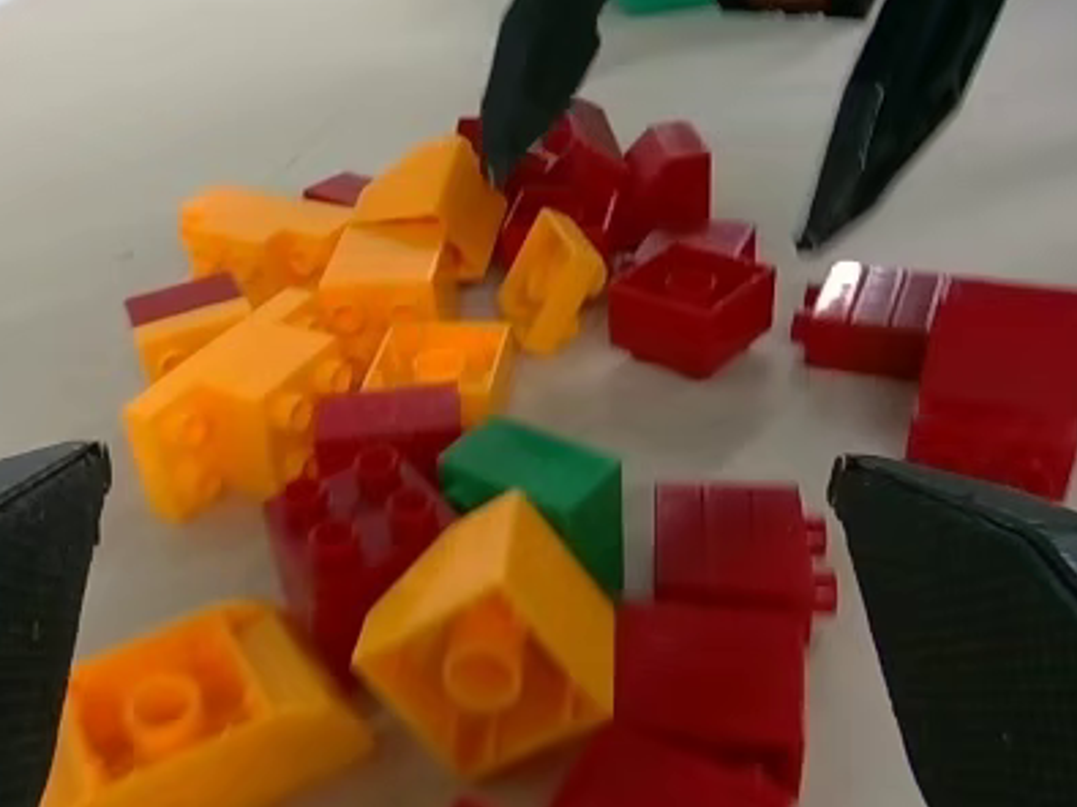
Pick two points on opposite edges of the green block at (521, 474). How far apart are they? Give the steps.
True size: about 3.6 cm
Opposite edges: (459, 440), (623, 532)
Size in pixels = sqrt((623 - 459)^2 + (532 - 440)^2) = 188 px
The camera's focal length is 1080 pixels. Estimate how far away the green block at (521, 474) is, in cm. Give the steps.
Distance from the camera = focal length * true size / size in pixels = 1080 * 3.6 / 188 = 20.7 cm
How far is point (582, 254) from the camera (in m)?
0.278
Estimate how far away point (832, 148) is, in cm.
22.1
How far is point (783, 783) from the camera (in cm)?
16.1
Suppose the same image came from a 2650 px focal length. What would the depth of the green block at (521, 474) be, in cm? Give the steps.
Distance from the camera = focal length * true size / size in pixels = 2650 * 3.6 / 188 = 50.7 cm
